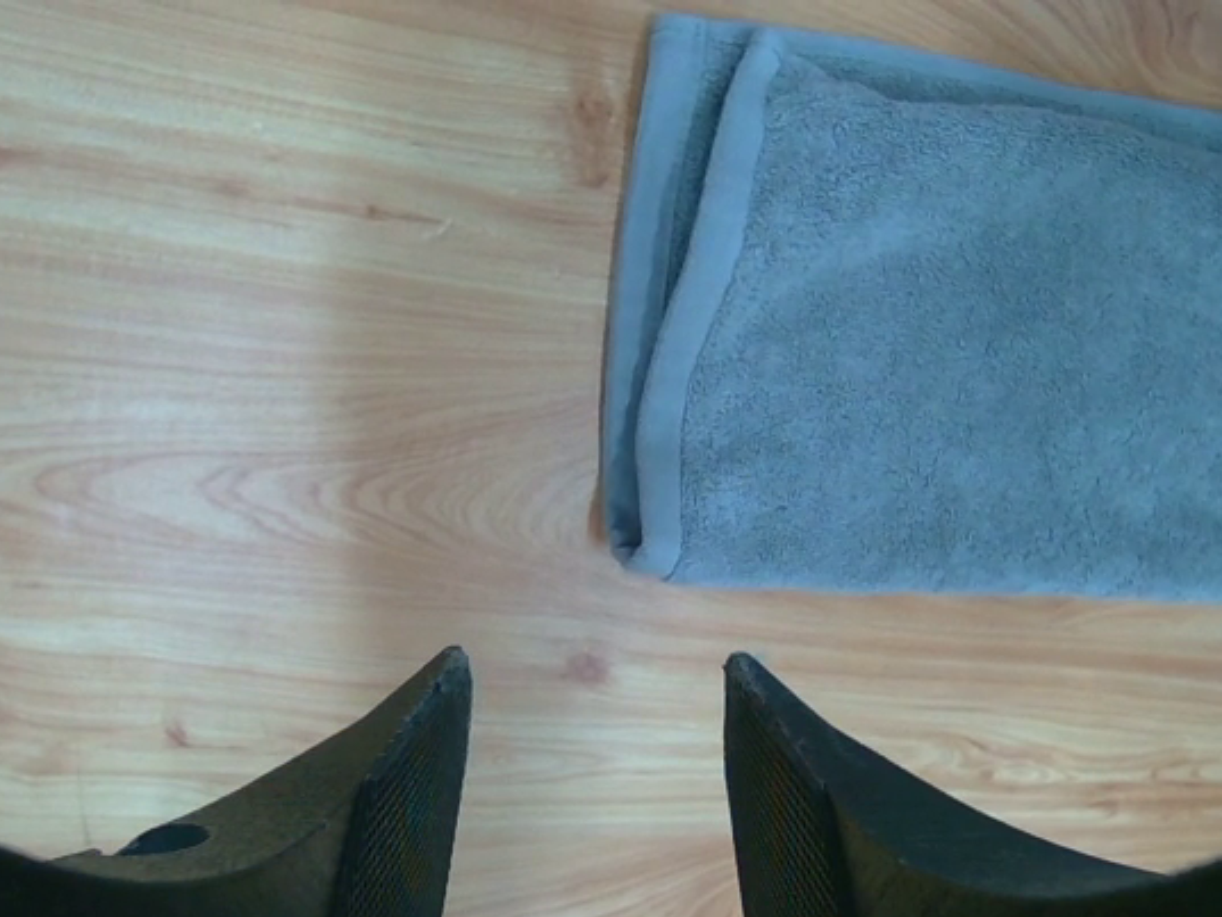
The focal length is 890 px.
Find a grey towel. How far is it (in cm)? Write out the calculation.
Position in the image: (963, 328)
Opposite edges: (955, 590), (980, 67)
Size in the image = sqrt((980 - 955)^2 + (590 - 67)^2) = 524 px
Physical size ≈ 17.2 cm
Distance from the camera = focal length * physical size / size in the image = 890 * 17.2 / 524 = 29.2 cm
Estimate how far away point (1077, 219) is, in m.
0.29
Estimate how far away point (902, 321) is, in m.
0.29
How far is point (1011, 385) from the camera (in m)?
0.30
